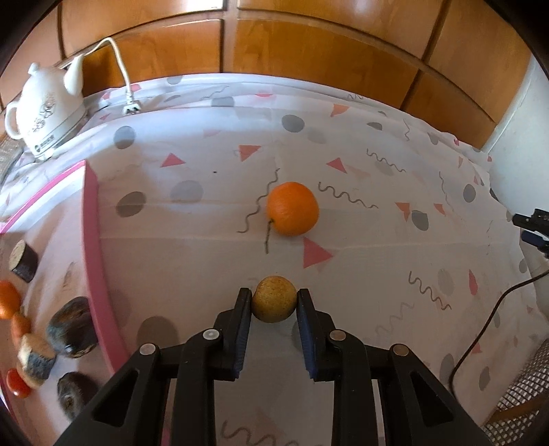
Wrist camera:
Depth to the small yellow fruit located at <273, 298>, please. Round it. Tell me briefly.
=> Depth: 11cm.
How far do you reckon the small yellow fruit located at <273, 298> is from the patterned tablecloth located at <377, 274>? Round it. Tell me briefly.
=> Around 11cm, point to point.
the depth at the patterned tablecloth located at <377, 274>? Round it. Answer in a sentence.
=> The depth is 16cm.
